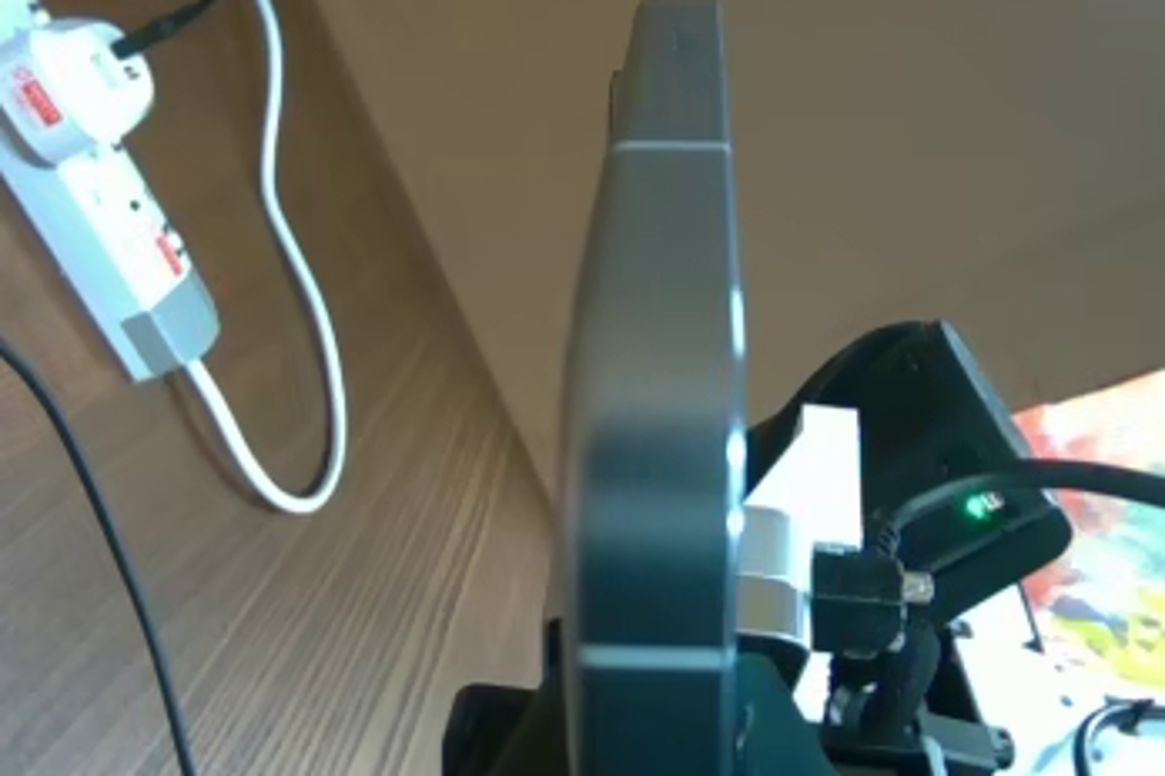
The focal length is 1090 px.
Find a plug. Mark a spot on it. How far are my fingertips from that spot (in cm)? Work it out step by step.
Where the fingertips would meet: pixel (648, 717), depth ~ 9.5 cm
Plug: pixel (71, 91), depth ~ 40.9 cm
Ahead = object depth - fingertip depth = 40.9 - 9.5 = 31.4 cm
Right of the fingertips ~ -22.2 cm
Down from the fingertips ~ -12.6 cm
Total distance = sqrt(ahead**2 + right**2 + down**2) = sqrt(31.4**2 + (-22.2)**2 + (-12.6)**2) = 40.5 cm
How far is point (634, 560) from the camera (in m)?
0.056
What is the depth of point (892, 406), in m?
0.272
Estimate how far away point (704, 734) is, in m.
0.060
